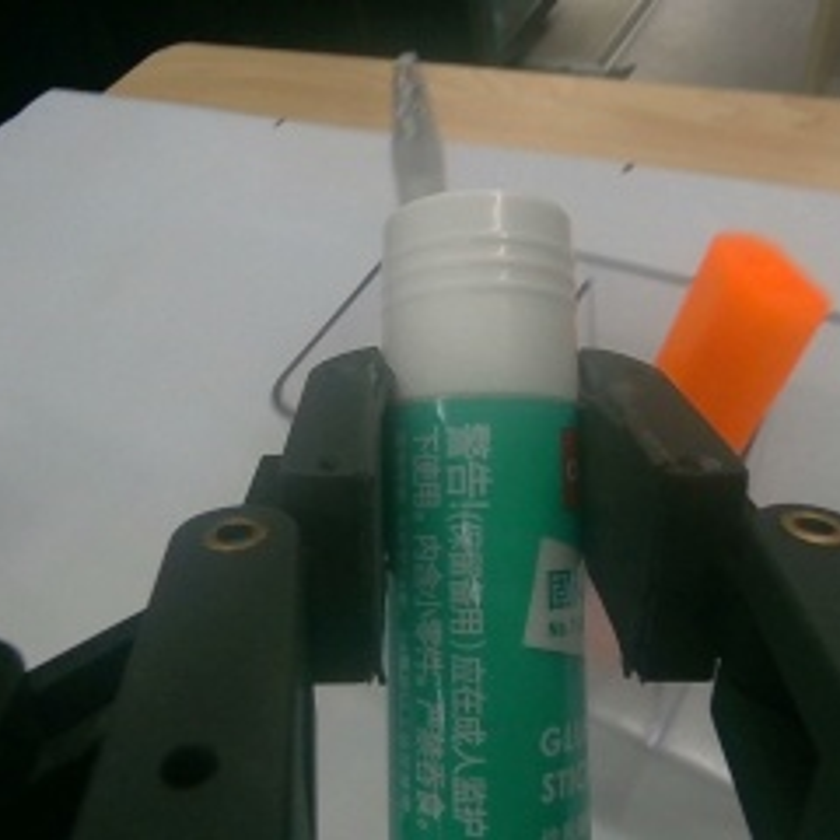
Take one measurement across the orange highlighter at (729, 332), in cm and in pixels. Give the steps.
Actual size ≈ 2.1 cm
Edges: (684, 305), (792, 370)
Apparent size = √((792 - 684)² + (370 - 305)²) = 126 px
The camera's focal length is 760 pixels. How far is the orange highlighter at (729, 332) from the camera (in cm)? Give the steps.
Depth = focal length × actual size / apparent size = 760 × 2.1 / 126 = 12.7 cm
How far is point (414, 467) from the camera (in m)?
0.093
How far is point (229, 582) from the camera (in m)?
0.064
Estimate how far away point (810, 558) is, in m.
0.067
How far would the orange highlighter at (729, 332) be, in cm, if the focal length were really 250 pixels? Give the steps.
Depth = focal length × actual size / apparent size = 250 × 2.1 / 126 = 4.2 cm
